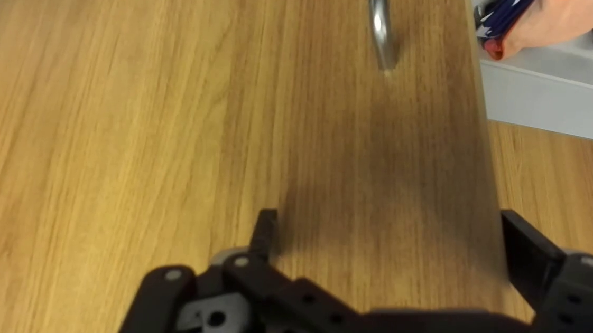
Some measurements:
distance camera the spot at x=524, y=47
1071mm

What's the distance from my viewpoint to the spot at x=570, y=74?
1092mm

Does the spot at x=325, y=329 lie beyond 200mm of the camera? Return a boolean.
false

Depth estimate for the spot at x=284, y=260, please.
150mm

